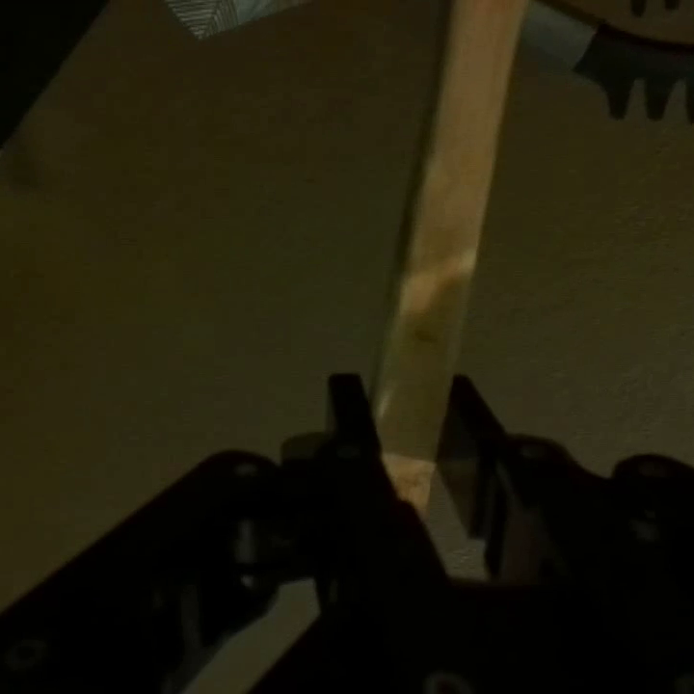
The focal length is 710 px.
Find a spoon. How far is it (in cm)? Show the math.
Pixel: (447, 245)
Edge pixels: (406, 244), (477, 258)
Apparent size = sqrt((477 - 406)^2 + (258 - 244)^2) = 72 px
Real size ≈ 1.5 cm
Depth = focal length * real size / apparent size = 710 * 1.5 / 72 = 14.8 cm
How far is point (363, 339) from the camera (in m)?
0.463
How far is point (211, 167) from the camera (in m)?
0.468
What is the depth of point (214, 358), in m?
0.497
